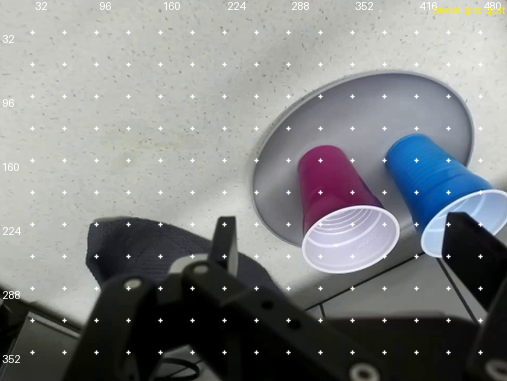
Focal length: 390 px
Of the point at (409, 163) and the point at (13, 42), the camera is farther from the point at (409, 163).
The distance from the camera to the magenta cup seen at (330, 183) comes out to 366 mm.
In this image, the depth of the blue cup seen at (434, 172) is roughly 377 mm.
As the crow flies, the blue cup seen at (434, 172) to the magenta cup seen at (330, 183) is 107 mm.
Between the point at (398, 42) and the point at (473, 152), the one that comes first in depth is the point at (398, 42).
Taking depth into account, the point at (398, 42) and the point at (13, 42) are 336 mm apart.
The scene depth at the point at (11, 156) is 391 mm.
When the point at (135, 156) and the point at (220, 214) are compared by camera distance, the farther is the point at (220, 214).
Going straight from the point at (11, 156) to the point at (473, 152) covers 519 mm.
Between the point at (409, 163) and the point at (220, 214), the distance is 231 mm.
